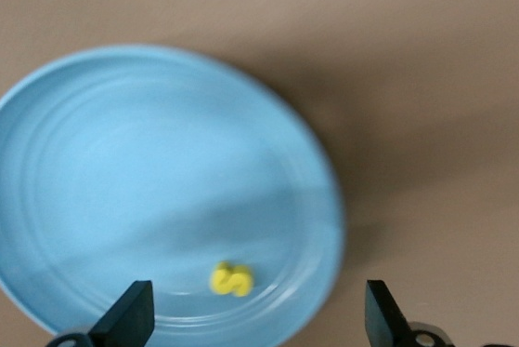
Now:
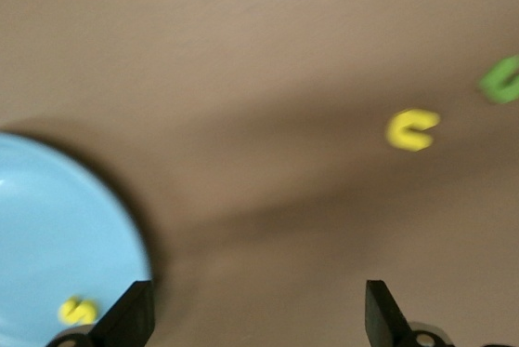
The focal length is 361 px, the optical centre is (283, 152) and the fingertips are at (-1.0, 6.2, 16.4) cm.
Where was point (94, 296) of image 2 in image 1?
[246, 261]
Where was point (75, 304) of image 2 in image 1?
[228, 271]
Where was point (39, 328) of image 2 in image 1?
[193, 298]
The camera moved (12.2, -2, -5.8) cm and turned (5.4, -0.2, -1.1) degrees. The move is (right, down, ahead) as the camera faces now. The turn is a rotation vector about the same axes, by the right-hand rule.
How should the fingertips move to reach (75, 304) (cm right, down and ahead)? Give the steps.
Match in image 1: (228, 271)
Lens distortion: small
Corrected for the turn = (228, 271) rotated by (-5.4, 0.2, 1.1) degrees = (225, 309)
Shift in x = 225 - 75 = 150 px
Pixels from centre = 225 - 283 = -58 px
Depth = (focal length * move right - pixels from centre * move ahead) / shift = (361 * 12.2 - (-58) * (-5.8)) / 150 = (4404.2 - 336.4) / 150 = 4067.8 / 150 = 27.1 cm
Right of the camera: about -15.8 cm
Down from the camera: about 11.6 cm
Offset = (right, down, depth) - fingertips = (-15.8, 11.6, 27.1) - (-1.0, 6.2, 16.4) = (-14.8, 5.4, 10.7) cm
Would the fingertips close on that exact spot? no
